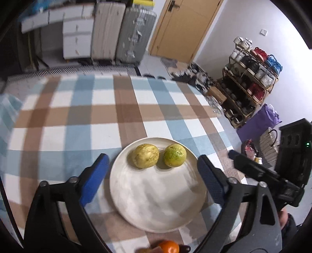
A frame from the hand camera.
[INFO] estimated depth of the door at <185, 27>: 1685 mm.
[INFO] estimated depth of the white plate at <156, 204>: 215 mm.
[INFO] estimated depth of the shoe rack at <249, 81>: 1155 mm.
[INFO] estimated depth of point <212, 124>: 442 mm.
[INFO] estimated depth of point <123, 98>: 377 mm.
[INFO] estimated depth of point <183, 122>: 395 mm.
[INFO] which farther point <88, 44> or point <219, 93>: Point <219, 93>.
